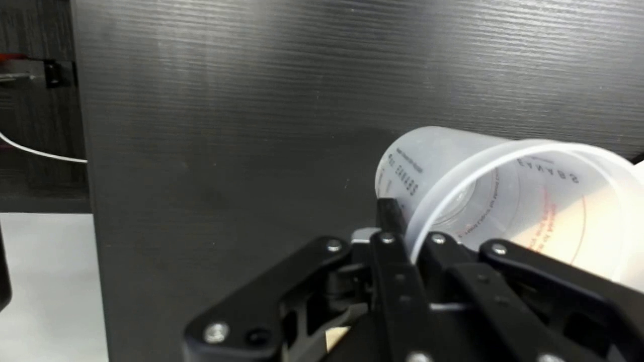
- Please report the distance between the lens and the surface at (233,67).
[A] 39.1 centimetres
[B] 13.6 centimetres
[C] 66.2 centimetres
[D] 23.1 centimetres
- D
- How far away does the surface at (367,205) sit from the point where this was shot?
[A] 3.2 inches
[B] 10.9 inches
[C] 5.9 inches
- B
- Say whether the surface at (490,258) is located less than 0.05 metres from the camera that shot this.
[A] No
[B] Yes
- A
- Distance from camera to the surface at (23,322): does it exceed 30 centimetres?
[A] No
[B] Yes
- B
